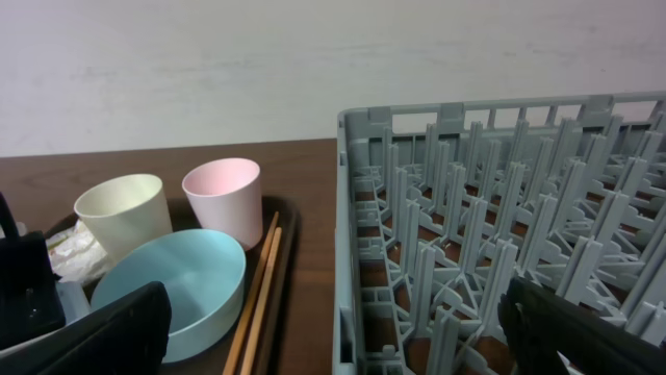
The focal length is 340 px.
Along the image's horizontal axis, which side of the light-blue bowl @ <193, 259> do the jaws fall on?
right
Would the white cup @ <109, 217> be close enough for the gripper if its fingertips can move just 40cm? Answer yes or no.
Yes.
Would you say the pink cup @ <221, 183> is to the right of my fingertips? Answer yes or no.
No.
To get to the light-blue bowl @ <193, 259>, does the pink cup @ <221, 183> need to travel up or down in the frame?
down
